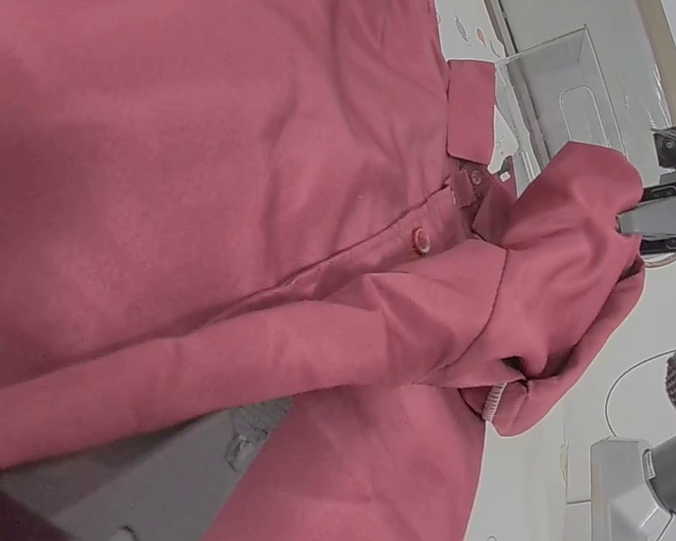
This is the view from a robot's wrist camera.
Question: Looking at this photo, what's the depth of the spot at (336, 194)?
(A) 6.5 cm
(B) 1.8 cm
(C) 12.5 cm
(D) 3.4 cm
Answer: (C)

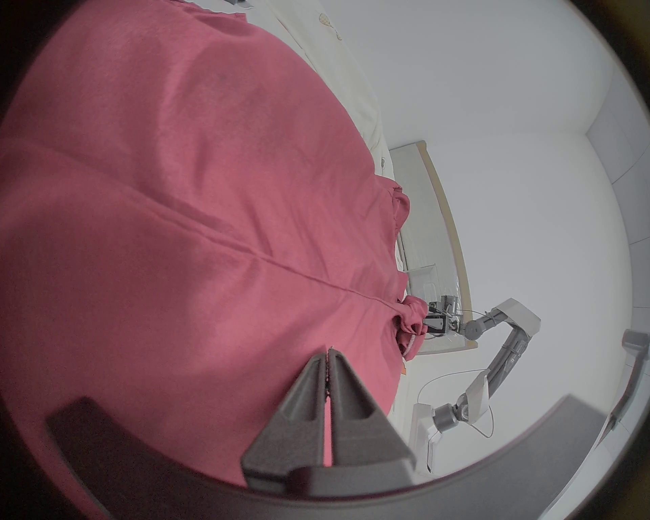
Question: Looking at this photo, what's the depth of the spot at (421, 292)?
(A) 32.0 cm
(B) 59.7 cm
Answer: (B)

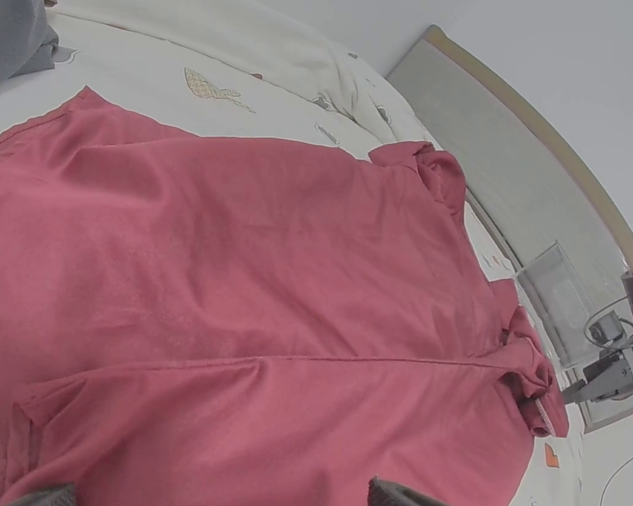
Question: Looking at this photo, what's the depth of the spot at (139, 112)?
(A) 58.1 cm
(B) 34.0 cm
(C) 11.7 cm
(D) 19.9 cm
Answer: (D)

